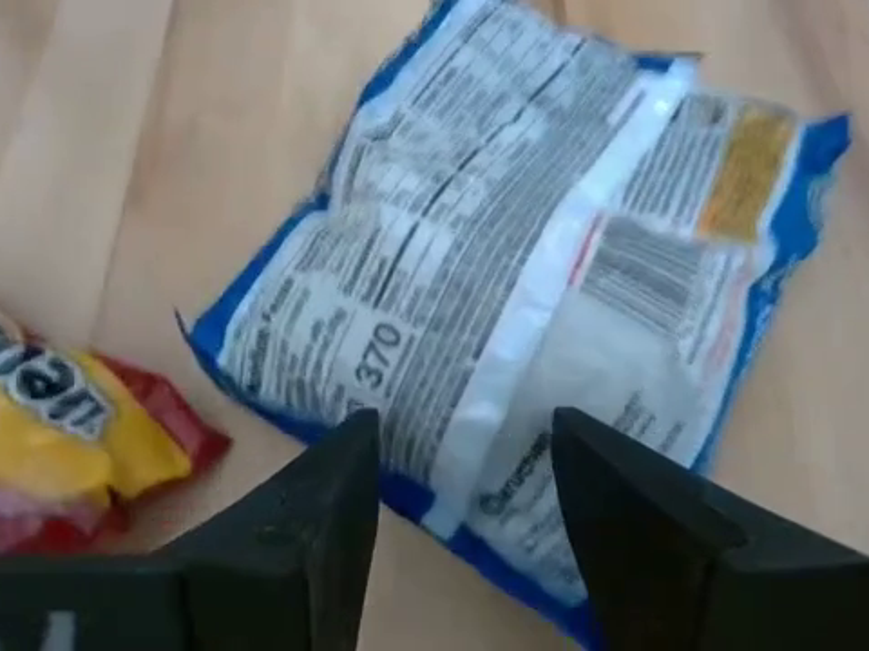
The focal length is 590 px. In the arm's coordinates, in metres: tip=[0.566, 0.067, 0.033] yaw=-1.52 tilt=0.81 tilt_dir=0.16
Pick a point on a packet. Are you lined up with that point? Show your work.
Packet: at (9, 434)
Spot straight below the gripper: (476, 428)
Error right in the image ≈ -0.088 m
Error up in the image ≈ -0.002 m
Image right, in the arm's axes = (cos(yaw), sin(yaw)) = (cos(-1.52), sin(-1.52)) = (0.051, -0.999)
Image up, in the arm's axes = (-sin(yaw), cos(yaw)) = (0.999, 0.051)
Move = error right × image right + error up × image up = -0.088 × (0.051, -0.999) + (-0.002) × (0.999, 0.051) = (-0.006, 0.088) m
Target = tip + move = (0.566, 0.067) + (-0.006, 0.088) = (0.560, 0.155) m
Length of the move = √((-0.006)² + 0.088²) = 0.088 m
Lined up (within 0.02 m)? 0.088 ≥ 0.02, so no
